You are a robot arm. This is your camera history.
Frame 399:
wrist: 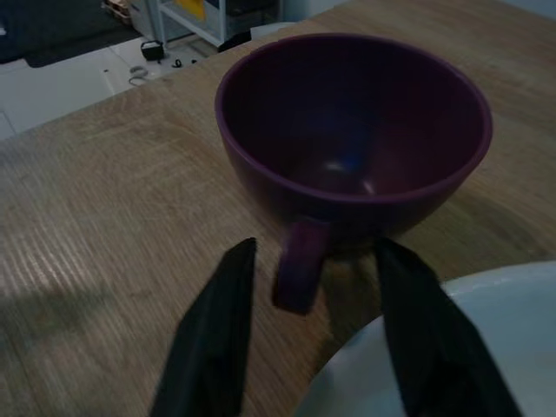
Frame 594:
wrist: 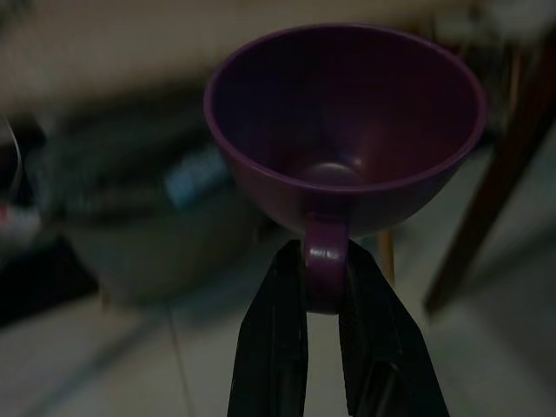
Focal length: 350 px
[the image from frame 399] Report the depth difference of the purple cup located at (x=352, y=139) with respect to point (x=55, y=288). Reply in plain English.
Seen from the camera, the purple cup located at (x=352, y=139) lies further off than point (x=55, y=288) by about 1.4 inches.
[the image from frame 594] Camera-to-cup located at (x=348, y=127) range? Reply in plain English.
The cup located at (x=348, y=127) lies at roughly 6.6 inches from the camera.
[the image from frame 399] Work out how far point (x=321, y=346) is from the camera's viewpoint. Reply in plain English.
Relative to the camera, point (x=321, y=346) sits at a depth of 5.1 inches.
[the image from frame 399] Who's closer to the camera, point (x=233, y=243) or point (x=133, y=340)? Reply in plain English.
Looking at point (x=233, y=243) and point (x=133, y=340), the camera sits closer to point (x=133, y=340).
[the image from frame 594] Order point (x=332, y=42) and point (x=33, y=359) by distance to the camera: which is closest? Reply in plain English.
Weighing point (x=332, y=42) against point (x=33, y=359) for camera distance, the nearer is point (x=332, y=42).
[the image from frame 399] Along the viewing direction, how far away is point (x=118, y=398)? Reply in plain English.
The distance from the camera to point (x=118, y=398) is 4.8 inches.
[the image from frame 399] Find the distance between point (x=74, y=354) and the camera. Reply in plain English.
Point (x=74, y=354) is at a depth of 5.0 inches.
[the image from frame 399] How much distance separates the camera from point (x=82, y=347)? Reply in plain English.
Looking through the camera, point (x=82, y=347) is about 5.1 inches away.
